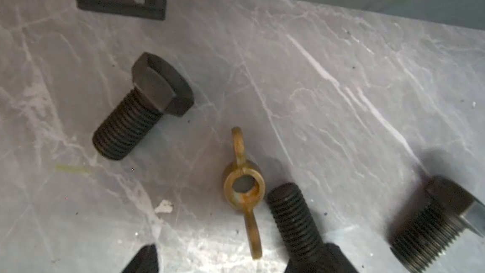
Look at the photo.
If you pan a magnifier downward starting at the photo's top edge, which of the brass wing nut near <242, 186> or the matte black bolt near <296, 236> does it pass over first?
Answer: the brass wing nut
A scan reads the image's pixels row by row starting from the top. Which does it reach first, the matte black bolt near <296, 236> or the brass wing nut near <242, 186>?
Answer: the brass wing nut
